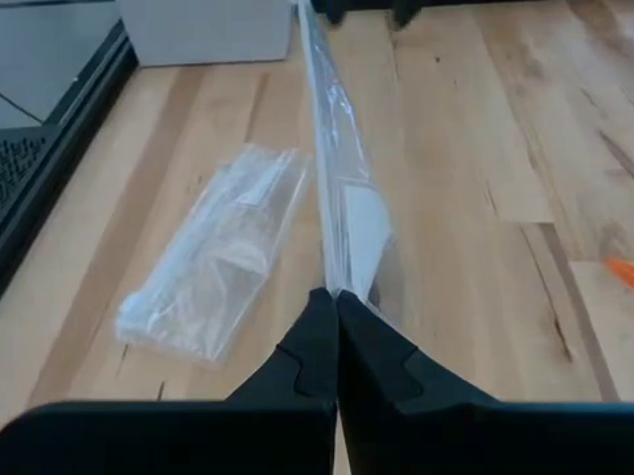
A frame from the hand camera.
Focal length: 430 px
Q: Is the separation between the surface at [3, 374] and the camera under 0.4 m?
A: yes
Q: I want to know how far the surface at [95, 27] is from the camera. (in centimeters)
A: 226.7 cm
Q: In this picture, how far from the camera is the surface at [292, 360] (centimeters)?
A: 6.9 cm
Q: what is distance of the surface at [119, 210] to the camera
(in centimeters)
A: 31.5 cm
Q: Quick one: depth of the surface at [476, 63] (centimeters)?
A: 40.7 cm
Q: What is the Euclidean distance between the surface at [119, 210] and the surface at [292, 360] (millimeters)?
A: 288 mm
